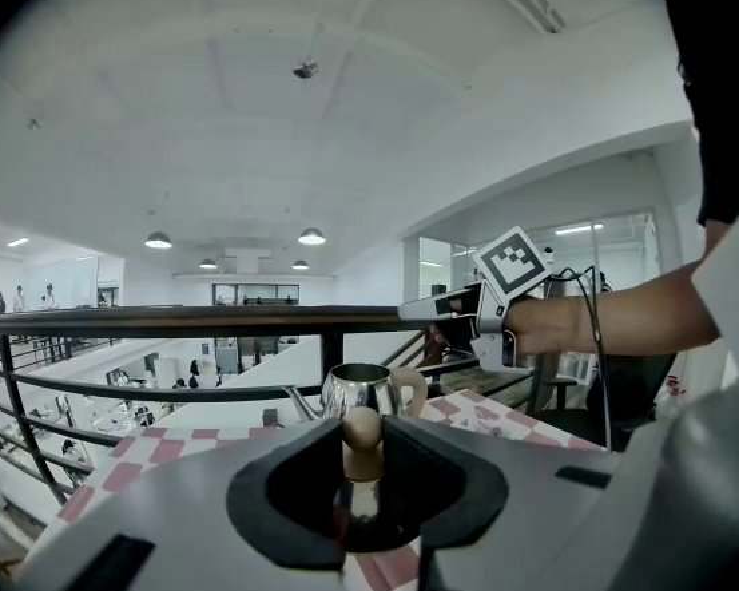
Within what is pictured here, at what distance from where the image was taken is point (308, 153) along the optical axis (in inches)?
111.65

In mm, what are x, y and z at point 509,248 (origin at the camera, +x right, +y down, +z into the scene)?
(153, -54, 197)

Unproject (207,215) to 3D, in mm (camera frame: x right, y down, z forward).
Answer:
(-3765, -1978, 3831)

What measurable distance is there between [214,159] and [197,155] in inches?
11.88

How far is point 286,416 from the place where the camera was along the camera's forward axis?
175.9 cm

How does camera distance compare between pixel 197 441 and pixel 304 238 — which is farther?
pixel 304 238

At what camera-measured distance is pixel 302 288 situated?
6.200 metres

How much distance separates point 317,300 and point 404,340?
4.277m

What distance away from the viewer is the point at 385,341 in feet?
7.474

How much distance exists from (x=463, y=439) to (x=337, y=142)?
3.609 metres

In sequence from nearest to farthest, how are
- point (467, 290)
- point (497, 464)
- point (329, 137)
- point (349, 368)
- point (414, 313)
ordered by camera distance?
point (497, 464) < point (467, 290) < point (414, 313) < point (349, 368) < point (329, 137)

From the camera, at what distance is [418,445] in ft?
0.207

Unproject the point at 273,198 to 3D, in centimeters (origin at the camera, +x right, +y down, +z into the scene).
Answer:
(-197.2, -206.6, 378.0)

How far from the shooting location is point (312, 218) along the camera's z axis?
15.221 ft

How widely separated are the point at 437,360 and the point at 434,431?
2673 millimetres

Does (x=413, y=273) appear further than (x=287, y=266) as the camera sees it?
No

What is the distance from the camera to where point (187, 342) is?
15.445ft

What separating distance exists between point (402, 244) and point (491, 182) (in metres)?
1.872

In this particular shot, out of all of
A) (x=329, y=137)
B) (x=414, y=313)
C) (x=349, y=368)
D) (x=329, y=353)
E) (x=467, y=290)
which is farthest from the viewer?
(x=329, y=137)

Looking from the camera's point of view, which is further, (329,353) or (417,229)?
(417,229)

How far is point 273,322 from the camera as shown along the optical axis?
461mm

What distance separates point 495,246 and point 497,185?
2.031 metres

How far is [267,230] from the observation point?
488.7 cm
